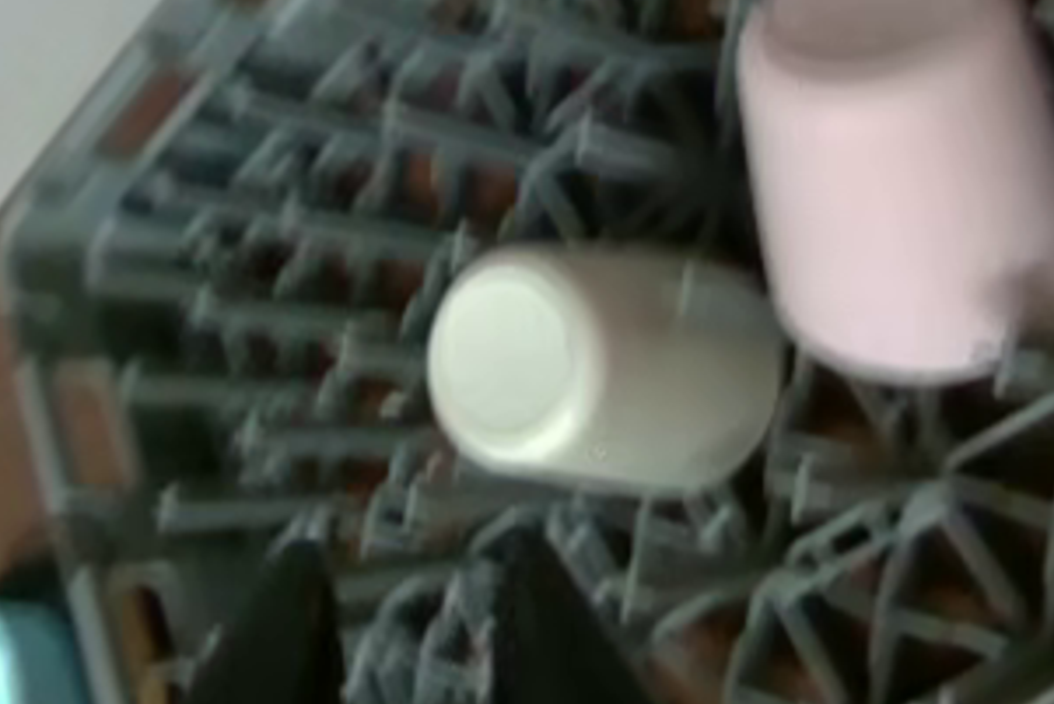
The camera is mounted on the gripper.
> Relative to the white cup at x=607, y=344, which way is the pale pink cup at x=919, y=204 in the photo: right or left? Answer in JSON.
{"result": "right"}
> From what you can see, is the white cup at x=607, y=344 narrow enough to fit between fingers opened to 1.3 inches? Answer in JSON.
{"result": false}
> The direction from the white cup at x=607, y=344 to the pale pink cup at x=919, y=204 in the image: down or up? Answer in JSON.
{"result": "up"}
